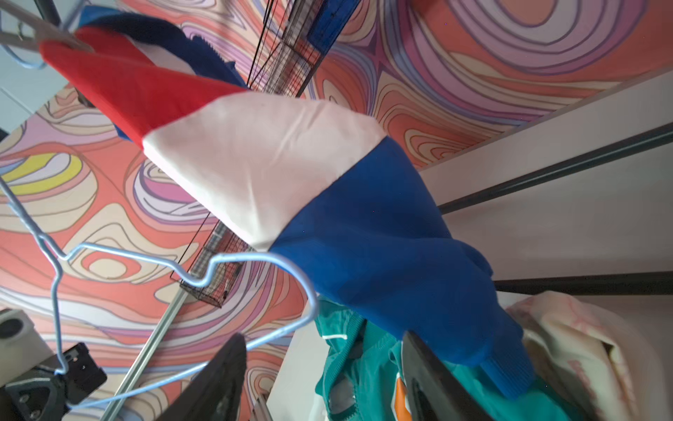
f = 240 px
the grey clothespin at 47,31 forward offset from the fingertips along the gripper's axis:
117 millimetres
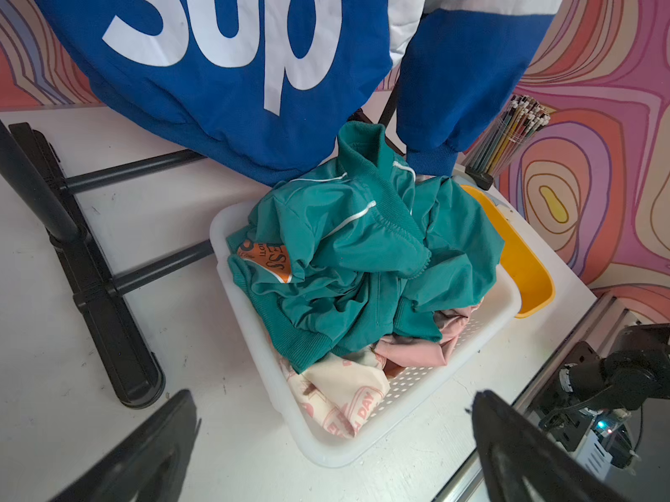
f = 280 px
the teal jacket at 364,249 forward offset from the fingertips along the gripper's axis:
164 millimetres
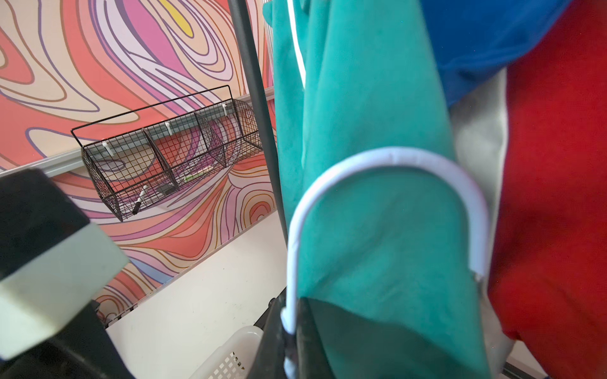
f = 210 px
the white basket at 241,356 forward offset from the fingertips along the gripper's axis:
159 millimetres
